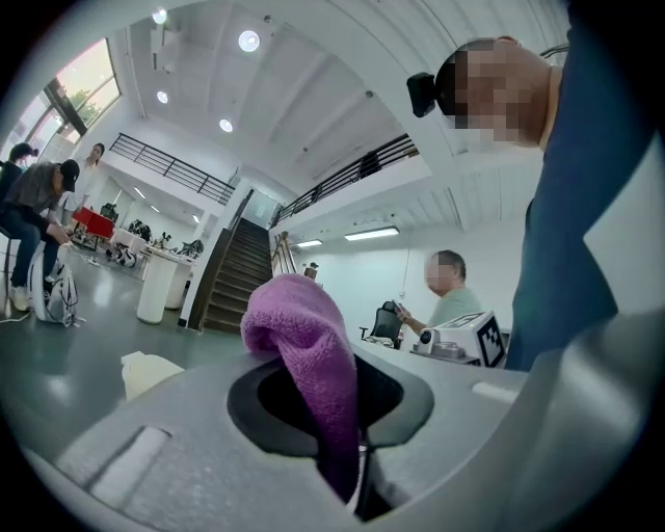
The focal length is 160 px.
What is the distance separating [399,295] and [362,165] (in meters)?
2.564

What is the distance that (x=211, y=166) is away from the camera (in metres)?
4.404

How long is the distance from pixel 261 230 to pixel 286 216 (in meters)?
1.075

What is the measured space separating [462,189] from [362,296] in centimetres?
250.0

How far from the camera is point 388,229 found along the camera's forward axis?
2443 mm

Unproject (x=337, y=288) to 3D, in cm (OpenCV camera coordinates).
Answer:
(16.6, 59.3, 376.1)

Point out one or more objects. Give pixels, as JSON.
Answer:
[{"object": "cloth", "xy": [313, 364]}, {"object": "bin", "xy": [148, 370]}]

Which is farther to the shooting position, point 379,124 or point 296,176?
point 296,176

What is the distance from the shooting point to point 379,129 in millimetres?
3914

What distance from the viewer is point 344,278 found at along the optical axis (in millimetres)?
3708

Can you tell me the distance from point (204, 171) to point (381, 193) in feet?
20.193

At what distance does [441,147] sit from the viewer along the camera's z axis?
1108 mm

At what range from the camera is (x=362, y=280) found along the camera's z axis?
331.2 cm

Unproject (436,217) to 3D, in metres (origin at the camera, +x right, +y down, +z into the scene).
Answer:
(1.805, -0.784, 2.311)

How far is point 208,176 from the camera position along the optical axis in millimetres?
4277

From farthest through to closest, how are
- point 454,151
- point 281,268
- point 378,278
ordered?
point 281,268 > point 378,278 > point 454,151

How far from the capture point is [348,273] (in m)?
3.679

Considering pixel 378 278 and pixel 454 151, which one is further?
pixel 378 278
